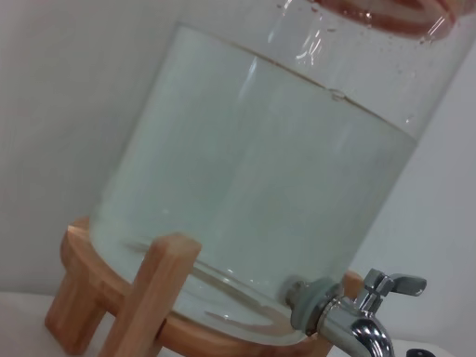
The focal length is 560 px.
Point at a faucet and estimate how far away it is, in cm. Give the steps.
Location: (359, 325)
Edges: (285, 296), (386, 331)
Span in pixels = √((386 − 285)² + (331 − 296)²) = 107 px
Actual span ≈ 5.0 cm
Depth = focal length × actual span ÷ span in pixels = 560 × 5.0 ÷ 107 = 26.2 cm
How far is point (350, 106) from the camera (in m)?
0.259
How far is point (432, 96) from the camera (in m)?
0.281
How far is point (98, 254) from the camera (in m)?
0.294
